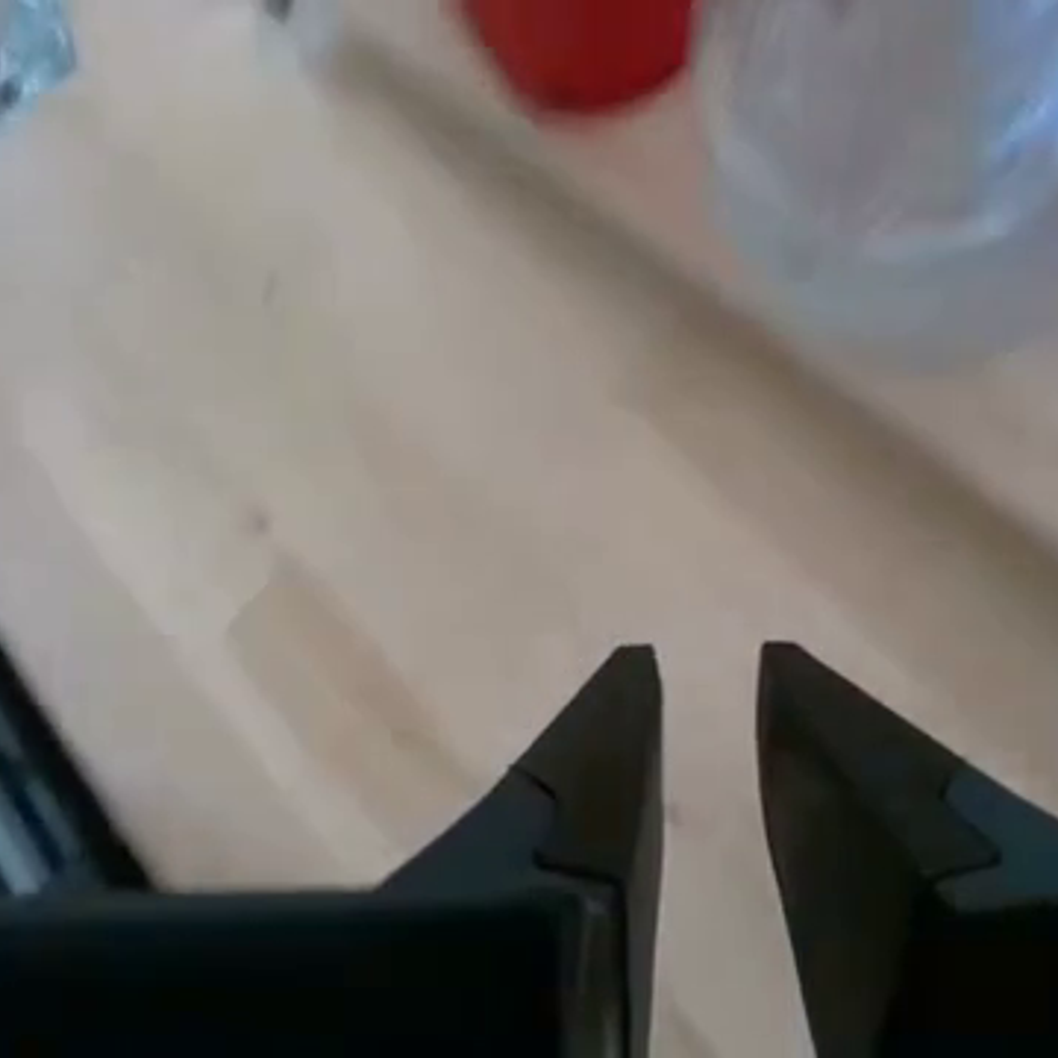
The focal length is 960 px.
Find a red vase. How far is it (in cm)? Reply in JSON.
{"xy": [583, 54], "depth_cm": 21.0}
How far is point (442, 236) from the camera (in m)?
0.28
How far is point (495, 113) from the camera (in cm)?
23.9
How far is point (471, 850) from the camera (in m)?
0.06
